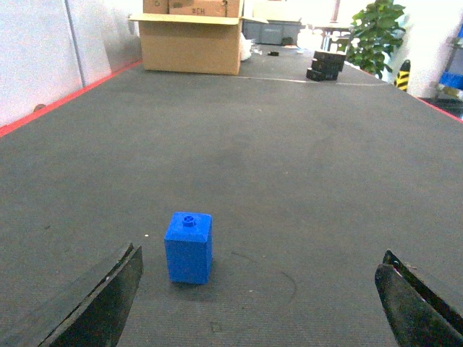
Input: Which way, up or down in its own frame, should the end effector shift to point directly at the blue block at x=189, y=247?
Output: down
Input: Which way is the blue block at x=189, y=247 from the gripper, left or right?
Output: left
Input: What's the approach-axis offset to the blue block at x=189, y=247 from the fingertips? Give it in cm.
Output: 15.7
